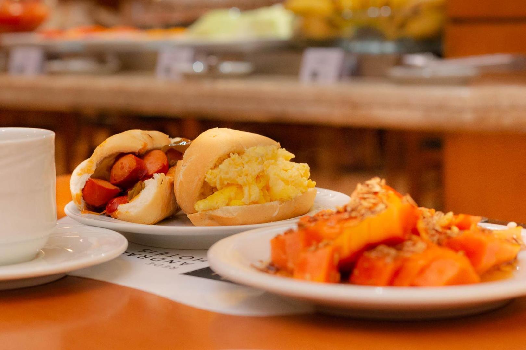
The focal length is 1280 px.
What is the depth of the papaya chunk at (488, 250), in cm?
62.5
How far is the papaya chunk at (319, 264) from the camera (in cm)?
60.5
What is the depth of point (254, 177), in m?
0.73
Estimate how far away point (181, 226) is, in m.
0.72
